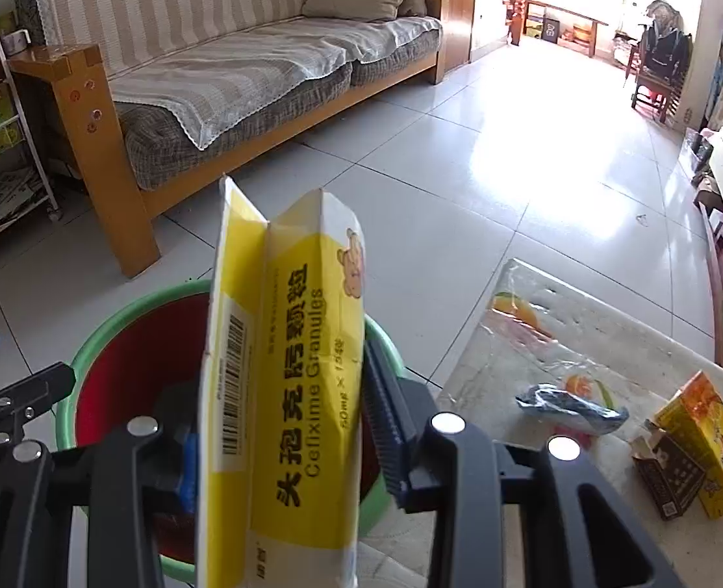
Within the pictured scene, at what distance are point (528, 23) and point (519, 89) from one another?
95.64 inches

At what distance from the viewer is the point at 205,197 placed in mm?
1149

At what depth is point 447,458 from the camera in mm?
76

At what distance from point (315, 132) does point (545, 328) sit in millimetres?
1361

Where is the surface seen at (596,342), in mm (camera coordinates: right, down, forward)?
(222, 51, 327)

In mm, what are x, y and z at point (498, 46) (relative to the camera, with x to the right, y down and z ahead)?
(1272, -2044, 2813)

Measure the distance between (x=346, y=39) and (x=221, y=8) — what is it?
551 millimetres

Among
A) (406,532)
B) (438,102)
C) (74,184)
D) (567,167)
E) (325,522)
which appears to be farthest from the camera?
(438,102)

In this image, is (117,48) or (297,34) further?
(297,34)

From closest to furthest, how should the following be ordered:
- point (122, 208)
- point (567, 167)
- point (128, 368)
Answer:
point (128, 368)
point (122, 208)
point (567, 167)

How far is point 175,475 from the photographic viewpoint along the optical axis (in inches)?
2.70

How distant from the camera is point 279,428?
0.313 ft

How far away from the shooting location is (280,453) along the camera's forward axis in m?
0.092

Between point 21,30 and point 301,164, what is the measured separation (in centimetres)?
106.7

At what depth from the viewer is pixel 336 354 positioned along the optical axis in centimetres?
10.0

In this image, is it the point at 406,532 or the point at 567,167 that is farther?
the point at 567,167

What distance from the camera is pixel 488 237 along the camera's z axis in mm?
1105

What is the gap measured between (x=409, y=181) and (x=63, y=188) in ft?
4.181

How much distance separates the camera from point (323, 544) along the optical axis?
8.0 centimetres

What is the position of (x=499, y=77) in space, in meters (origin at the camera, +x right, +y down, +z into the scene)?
(0.942, -1.338, 2.195)

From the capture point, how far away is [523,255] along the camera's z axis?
106.8cm

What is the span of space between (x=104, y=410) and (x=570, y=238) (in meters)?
1.254
